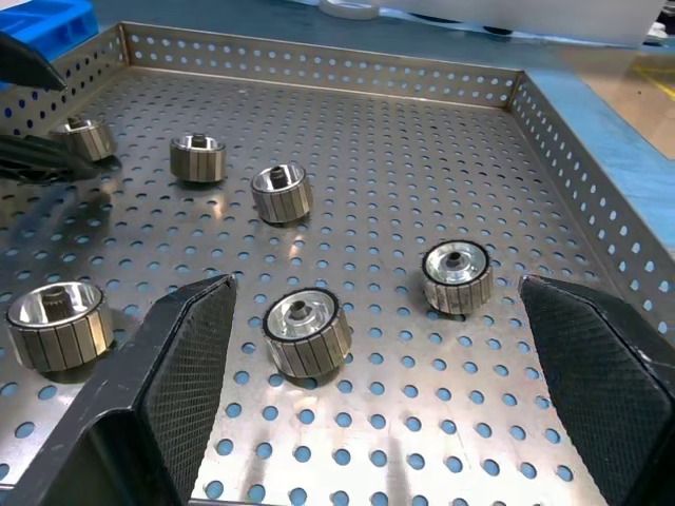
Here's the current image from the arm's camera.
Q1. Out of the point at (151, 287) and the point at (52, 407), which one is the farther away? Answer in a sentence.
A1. The farther one is the point at (151, 287).

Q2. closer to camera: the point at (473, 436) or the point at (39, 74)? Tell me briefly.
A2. Going with the point at (473, 436).

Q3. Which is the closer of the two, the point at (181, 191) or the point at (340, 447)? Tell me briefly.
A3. the point at (340, 447)

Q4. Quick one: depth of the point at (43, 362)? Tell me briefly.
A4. About 16.1 cm.

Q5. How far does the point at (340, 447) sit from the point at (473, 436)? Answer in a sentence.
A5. I'd say 5.6 cm.

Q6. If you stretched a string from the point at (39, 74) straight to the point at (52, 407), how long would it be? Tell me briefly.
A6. ~16.8 cm

